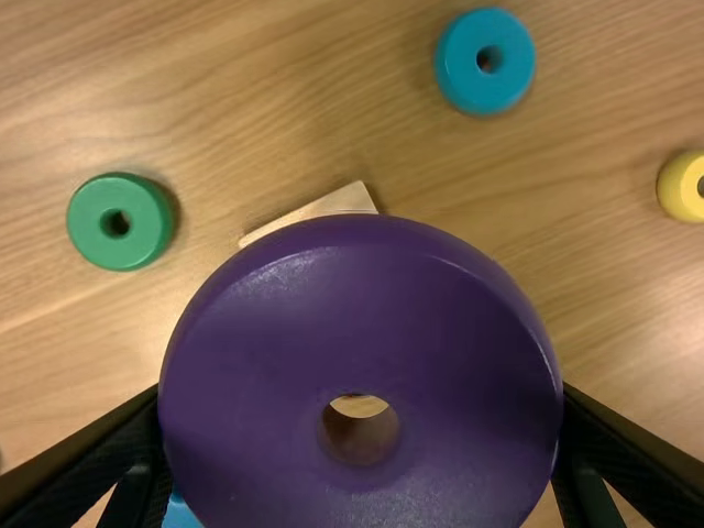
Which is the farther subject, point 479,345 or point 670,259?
point 670,259

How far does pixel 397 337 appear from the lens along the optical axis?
2.85 inches

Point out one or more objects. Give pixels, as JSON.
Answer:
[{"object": "purple ring", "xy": [363, 297]}]

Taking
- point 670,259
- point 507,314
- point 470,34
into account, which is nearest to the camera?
point 507,314

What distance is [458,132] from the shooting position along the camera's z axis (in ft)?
0.925

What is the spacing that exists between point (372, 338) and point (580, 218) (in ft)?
0.910

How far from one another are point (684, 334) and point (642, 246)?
0.078 m

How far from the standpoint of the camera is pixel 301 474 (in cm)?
7.8

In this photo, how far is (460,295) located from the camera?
2.81 inches

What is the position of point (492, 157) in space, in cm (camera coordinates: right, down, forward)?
(9.1, -6.9, 28.7)

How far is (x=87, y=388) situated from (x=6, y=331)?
6.0 centimetres

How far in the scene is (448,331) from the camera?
0.238 ft

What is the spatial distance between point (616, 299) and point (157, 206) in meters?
0.316

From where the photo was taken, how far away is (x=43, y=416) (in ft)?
0.899

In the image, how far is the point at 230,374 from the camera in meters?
0.074

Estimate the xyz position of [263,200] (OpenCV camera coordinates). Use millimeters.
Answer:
(-59, -39, 273)

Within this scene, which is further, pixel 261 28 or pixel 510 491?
pixel 261 28

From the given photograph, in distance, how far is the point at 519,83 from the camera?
26.3 centimetres
